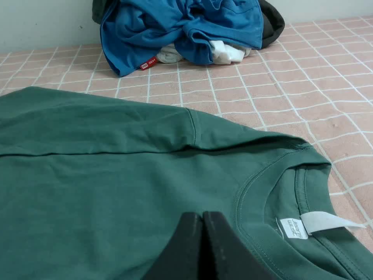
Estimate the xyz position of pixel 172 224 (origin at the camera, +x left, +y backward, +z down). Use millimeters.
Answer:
(12, -305, 74)

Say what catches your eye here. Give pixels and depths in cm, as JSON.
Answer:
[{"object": "white label", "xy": [294, 228], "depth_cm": 29.0}, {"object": "collar", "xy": [257, 183], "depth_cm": 34.1}]

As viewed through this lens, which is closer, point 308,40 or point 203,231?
point 203,231

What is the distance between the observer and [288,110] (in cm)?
45.0

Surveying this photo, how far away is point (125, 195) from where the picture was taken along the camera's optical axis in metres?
0.34

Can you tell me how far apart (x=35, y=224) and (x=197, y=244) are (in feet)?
0.90

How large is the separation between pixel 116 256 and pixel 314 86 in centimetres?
36.2

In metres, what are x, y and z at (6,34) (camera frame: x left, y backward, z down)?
(0.363, -0.724, -0.213)

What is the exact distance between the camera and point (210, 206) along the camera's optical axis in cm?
31.7

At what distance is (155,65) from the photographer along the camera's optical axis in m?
0.61

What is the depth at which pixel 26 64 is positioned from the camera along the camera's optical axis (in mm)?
666

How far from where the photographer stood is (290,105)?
46.0cm

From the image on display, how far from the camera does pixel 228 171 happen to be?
35.8 cm

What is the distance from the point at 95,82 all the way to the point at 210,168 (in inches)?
11.60

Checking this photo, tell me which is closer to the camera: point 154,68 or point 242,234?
point 242,234

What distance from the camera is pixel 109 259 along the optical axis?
0.28 meters

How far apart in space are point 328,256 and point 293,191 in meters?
0.07

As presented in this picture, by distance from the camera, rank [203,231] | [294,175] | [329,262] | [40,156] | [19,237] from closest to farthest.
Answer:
[203,231] → [329,262] → [19,237] → [294,175] → [40,156]
